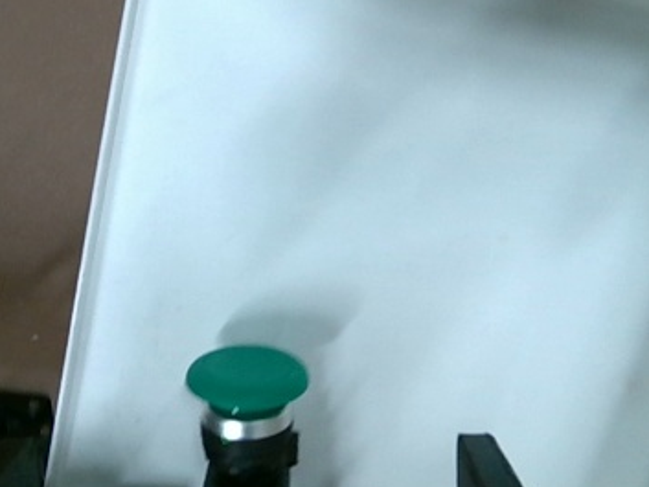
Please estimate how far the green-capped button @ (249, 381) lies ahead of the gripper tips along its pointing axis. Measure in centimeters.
6.0cm

